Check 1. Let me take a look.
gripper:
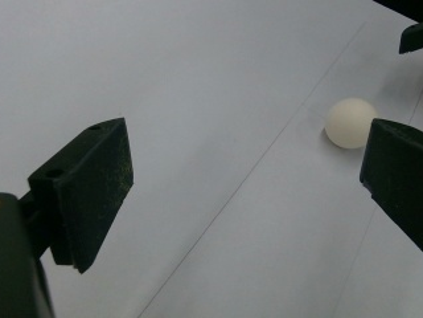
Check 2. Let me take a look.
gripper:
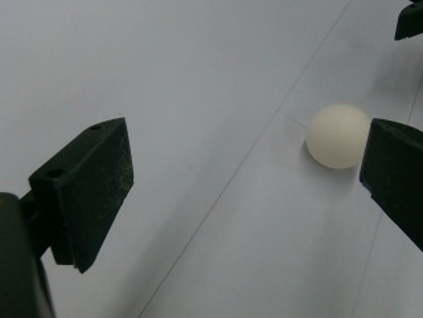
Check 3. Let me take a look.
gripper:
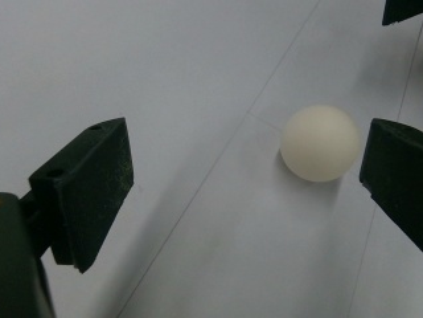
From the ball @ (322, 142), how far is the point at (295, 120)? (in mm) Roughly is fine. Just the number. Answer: 18
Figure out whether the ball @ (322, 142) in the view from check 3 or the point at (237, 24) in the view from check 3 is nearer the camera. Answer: ball @ (322, 142) in the view from check 3
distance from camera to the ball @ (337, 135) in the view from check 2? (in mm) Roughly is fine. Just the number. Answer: 158
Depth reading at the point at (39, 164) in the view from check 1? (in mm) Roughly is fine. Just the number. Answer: 193
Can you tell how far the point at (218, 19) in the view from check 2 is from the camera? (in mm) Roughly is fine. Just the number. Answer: 244
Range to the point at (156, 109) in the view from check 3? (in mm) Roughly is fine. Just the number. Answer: 167
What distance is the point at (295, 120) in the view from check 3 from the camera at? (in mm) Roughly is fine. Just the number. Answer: 142
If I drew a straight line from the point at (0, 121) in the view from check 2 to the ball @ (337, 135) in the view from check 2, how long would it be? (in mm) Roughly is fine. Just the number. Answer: 190
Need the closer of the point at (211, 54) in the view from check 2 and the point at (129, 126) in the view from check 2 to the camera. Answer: point at (129, 126) in the view from check 2
